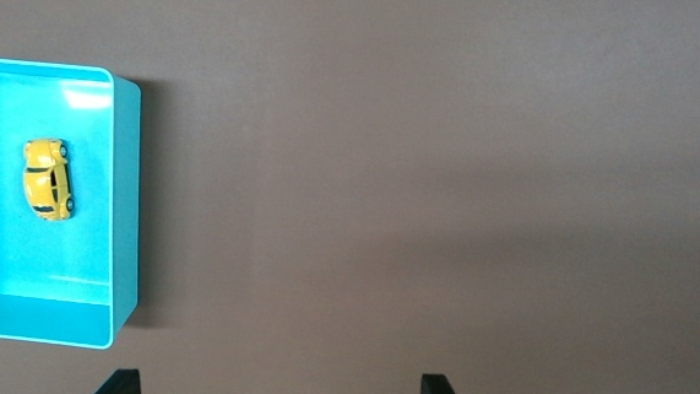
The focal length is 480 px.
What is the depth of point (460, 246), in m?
0.623
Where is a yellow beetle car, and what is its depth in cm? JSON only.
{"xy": [47, 185], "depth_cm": 58.7}
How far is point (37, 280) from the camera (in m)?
0.654
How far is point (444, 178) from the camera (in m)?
0.605
